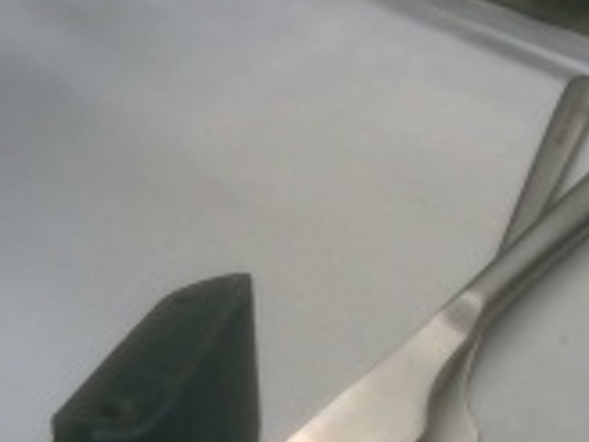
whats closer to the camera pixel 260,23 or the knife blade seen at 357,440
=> the knife blade seen at 357,440
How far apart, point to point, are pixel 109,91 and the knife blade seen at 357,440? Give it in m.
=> approx. 0.195 metres
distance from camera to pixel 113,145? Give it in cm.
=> approx. 30.1 centimetres
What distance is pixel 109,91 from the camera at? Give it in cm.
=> approx. 32.4 centimetres
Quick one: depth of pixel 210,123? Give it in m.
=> approx. 0.295 metres
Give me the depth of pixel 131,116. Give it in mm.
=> approx. 310 millimetres
